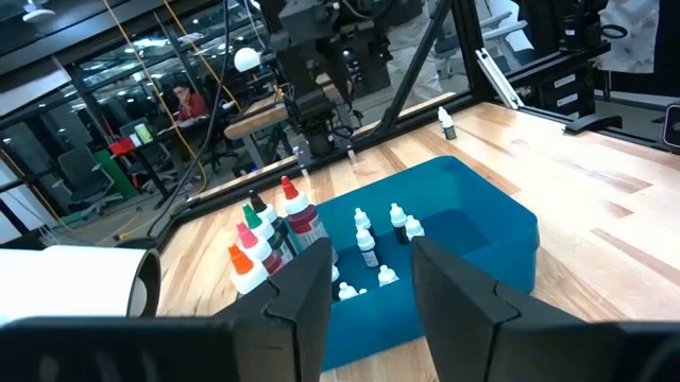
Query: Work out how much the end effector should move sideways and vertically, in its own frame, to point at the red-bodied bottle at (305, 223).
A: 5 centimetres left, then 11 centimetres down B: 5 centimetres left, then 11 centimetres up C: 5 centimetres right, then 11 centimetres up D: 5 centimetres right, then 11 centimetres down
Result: A
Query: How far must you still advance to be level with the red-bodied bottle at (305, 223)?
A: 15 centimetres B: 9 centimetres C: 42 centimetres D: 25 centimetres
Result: D
